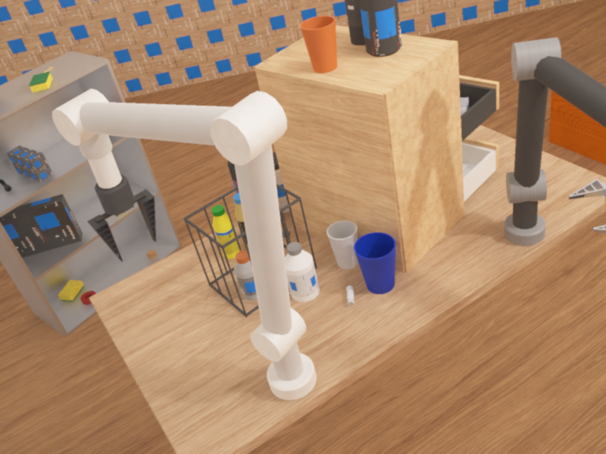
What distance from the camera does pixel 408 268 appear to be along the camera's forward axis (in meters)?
1.369

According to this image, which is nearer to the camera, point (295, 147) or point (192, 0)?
point (295, 147)

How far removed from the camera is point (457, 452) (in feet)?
6.252

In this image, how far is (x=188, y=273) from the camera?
1.511 meters

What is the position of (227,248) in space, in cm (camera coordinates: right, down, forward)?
(-18.1, 5.2, 150.5)

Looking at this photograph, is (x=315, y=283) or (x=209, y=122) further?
(x=315, y=283)

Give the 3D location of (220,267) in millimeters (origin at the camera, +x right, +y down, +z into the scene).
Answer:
(-175, 85, 1319)

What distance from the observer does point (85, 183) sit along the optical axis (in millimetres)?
2826

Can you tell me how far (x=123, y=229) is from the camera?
305.5 centimetres

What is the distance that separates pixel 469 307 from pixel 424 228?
1.097 m

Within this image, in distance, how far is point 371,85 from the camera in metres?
1.151

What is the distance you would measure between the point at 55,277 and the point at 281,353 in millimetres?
2081

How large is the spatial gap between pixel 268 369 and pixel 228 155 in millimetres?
518

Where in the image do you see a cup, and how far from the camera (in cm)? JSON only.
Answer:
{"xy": [344, 245], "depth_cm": 136.3}

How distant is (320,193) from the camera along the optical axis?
1415 mm

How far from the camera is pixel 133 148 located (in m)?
2.711

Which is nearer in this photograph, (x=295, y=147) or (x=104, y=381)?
(x=295, y=147)

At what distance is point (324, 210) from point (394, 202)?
0.229 meters
